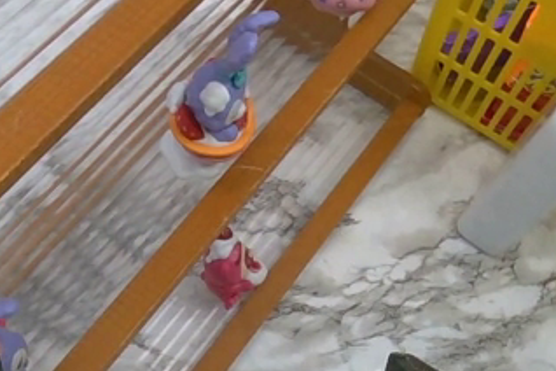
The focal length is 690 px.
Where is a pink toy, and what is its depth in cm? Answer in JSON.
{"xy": [233, 272], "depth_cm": 48.3}
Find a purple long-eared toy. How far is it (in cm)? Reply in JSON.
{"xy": [217, 93], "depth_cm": 34.2}
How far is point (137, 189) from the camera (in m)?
0.567
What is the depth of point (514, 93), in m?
0.553
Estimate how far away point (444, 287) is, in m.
0.564
